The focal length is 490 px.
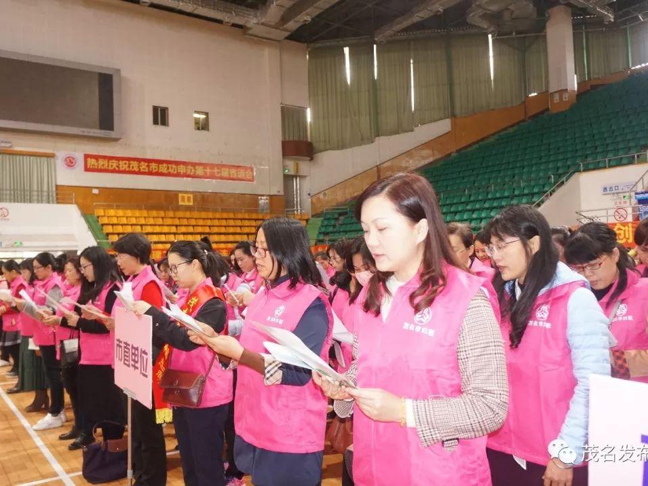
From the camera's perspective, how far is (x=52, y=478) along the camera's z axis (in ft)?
11.5

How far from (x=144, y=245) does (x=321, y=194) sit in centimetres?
1515

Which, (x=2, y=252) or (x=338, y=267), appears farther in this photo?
(x=2, y=252)

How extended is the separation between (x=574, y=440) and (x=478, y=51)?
18.2 meters

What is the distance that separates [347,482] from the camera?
252 centimetres

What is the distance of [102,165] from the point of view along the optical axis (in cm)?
1368

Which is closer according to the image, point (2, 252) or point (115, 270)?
point (115, 270)

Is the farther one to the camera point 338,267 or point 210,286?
point 338,267

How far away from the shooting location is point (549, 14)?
49.6 feet

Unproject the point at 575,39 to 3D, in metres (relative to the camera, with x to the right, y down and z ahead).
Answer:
(8.65, -6.99, 17.24)

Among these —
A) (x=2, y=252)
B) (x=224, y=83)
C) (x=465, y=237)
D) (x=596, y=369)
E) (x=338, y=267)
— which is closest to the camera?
(x=596, y=369)

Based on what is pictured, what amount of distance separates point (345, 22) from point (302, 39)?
170 cm

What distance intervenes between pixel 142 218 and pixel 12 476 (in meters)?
10.7

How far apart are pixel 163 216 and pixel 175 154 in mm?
2162

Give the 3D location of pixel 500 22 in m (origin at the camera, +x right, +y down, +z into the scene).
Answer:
(5.44, -6.79, 15.41)

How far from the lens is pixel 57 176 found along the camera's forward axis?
43.0 feet

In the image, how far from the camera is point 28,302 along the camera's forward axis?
376cm

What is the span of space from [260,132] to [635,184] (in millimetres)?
11341

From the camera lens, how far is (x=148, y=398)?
237 cm

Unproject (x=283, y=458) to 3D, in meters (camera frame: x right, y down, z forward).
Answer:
(-0.15, 0.79, 1.80)

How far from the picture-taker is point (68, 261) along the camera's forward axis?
4.37 meters

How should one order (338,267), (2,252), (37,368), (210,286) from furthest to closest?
(2,252), (37,368), (338,267), (210,286)

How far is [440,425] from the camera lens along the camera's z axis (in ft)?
3.62
